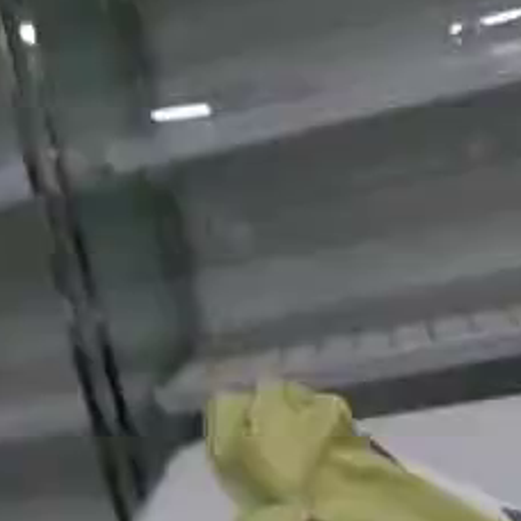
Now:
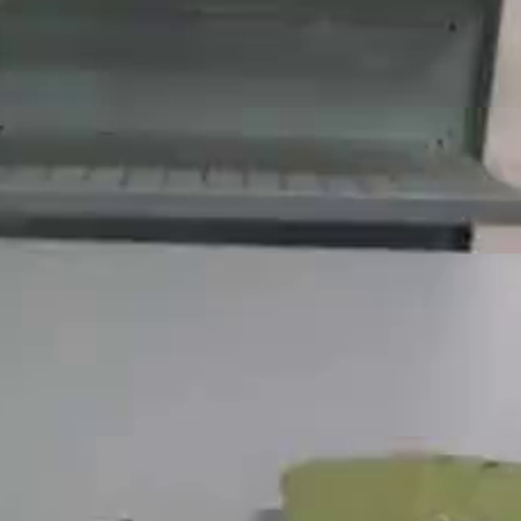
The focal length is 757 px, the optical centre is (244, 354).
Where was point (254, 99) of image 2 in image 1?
[457, 243]
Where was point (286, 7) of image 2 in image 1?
[472, 155]
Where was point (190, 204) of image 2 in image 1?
[426, 356]
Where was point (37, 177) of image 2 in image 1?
[276, 358]
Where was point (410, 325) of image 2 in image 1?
out of view
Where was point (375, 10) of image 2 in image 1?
out of view
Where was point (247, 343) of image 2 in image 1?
out of view
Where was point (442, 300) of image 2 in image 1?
out of view
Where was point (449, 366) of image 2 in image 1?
out of view
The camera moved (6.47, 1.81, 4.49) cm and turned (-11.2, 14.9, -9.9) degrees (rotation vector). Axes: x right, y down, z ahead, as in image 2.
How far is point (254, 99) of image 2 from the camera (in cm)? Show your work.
In image 1: (457, 243)
Lens distortion: small
With the camera's turn undone = (457, 243) rotated by (11.2, -14.9, 9.9) degrees = (289, 116)
Disparity in x = 289 - 254 = 35 px
Pixels from centre = 289 - 244 = 45 px
Depth = (focal length × move right - pixels from centre × move ahead) / disparity = (757 × 6.47 - 45 × 4.49) / 35 = (4897.79 - 202.05) / 35 = 4695.74 / 35 = 134.2 cm
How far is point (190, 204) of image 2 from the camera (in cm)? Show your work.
In image 1: (426, 356)
Lens distortion: small
With the camera's turn undone = (426, 356) rotated by (11.2, -14.9, 9.9) degrees = (237, 222)
Disparity in x = 237 - 190 = 47 px
Pixels from centre = 237 - 244 = -7 px
Depth = (focal length × move right - pixels from centre × move ahead) / disparity = (757 × 6.47 - (-7) × 4.49) / 47 = (4897.79 - (-31.43)) / 47 = 4929.22 / 47 = 104.9 cm
